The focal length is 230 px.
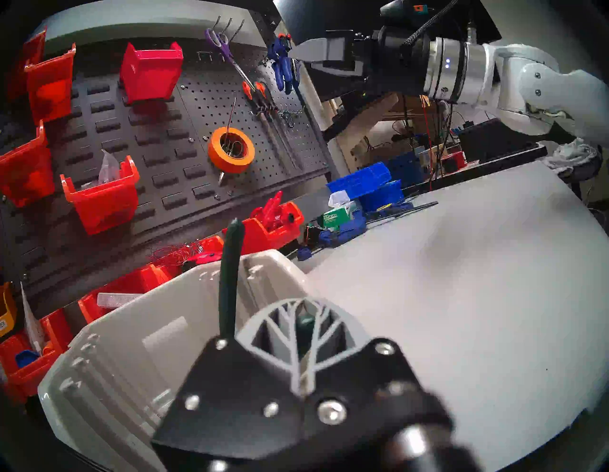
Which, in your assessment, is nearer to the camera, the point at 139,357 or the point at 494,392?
the point at 494,392

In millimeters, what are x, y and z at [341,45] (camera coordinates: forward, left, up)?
(218, -40, 203)

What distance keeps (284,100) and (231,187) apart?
1.353 ft

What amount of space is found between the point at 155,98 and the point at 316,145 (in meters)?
0.544

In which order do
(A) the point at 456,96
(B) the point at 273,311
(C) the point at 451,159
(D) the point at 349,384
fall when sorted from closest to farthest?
(D) the point at 349,384, (B) the point at 273,311, (A) the point at 456,96, (C) the point at 451,159

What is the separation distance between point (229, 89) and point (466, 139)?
87.6 centimetres

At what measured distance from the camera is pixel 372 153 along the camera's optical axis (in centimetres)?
125.6

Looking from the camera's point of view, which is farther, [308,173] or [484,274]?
[308,173]

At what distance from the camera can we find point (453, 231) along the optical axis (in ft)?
1.230

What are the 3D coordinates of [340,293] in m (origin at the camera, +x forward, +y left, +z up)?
(0.348, -0.055, -0.086)

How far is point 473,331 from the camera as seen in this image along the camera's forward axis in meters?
0.170

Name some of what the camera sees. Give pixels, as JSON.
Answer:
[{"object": "free handle", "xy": [230, 280]}]

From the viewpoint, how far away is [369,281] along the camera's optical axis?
34.0 cm

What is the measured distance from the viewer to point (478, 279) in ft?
0.744

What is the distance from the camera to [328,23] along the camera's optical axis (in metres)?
0.557

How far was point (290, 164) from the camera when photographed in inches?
28.85

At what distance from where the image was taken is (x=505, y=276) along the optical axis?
208 millimetres

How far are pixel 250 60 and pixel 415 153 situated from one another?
2.351ft
